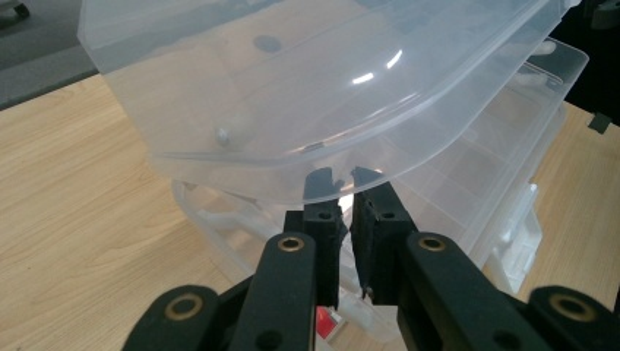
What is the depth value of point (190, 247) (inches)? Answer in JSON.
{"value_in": 11.2}
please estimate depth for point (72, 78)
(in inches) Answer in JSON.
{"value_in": 48.8}
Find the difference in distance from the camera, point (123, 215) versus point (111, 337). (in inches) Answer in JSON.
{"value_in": 2.3}
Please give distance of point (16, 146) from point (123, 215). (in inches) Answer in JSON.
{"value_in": 6.0}
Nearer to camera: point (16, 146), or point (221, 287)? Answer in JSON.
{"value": "point (221, 287)"}
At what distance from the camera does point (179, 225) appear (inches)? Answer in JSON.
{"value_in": 11.6}
